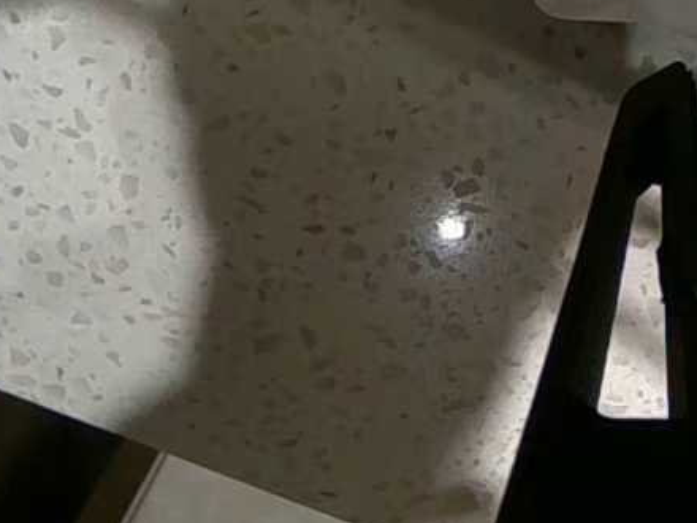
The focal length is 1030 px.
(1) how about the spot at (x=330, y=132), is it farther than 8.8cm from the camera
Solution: yep
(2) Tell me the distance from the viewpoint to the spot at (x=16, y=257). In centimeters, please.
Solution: 23.2cm
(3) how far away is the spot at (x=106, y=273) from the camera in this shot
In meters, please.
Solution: 0.230m
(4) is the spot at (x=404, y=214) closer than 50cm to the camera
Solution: yep
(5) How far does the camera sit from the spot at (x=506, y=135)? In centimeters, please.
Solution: 19.0cm
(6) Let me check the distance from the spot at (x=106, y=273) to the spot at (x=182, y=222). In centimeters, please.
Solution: 2.2cm
